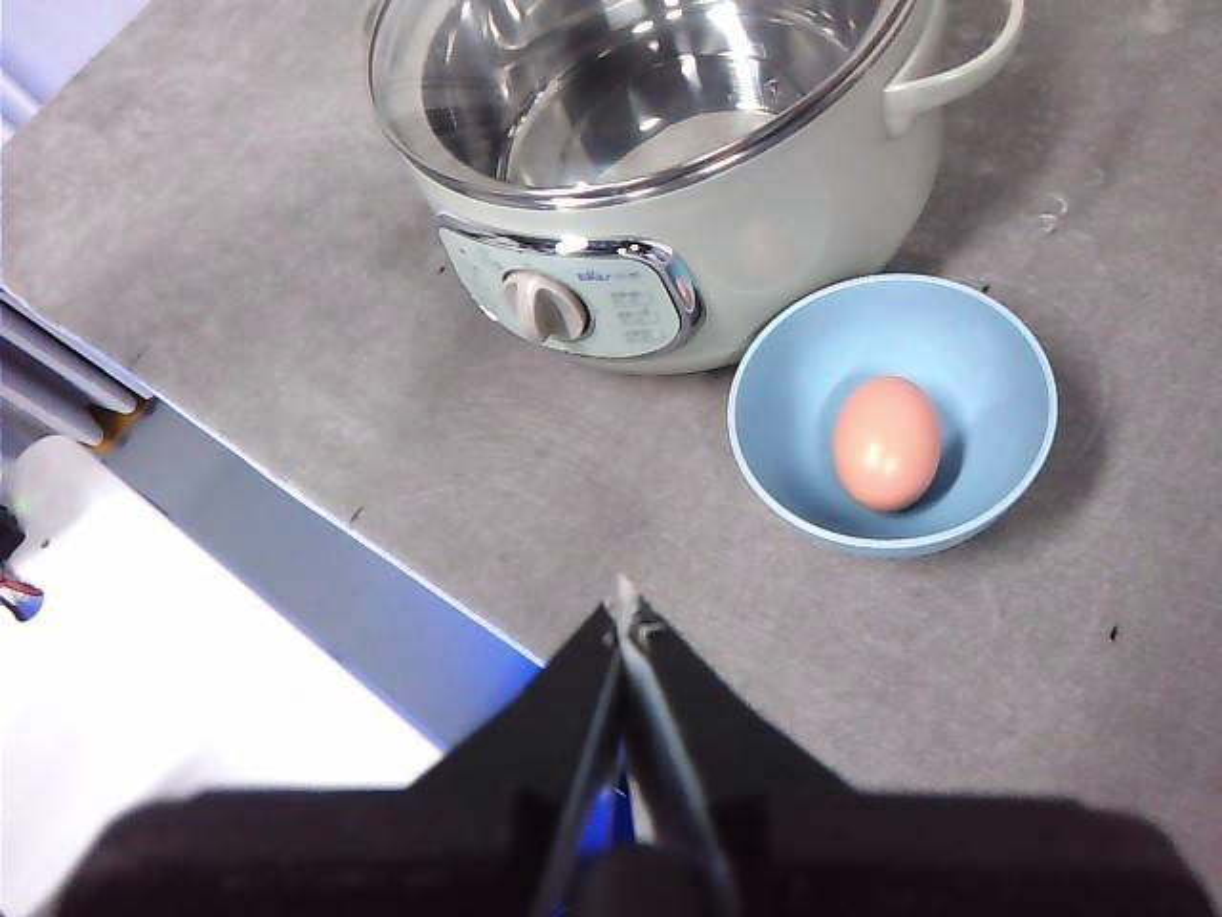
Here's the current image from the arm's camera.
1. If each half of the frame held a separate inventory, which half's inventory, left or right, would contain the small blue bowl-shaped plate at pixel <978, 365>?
right
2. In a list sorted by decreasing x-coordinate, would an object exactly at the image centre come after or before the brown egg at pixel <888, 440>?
after
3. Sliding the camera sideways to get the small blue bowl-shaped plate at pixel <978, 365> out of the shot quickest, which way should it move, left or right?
left
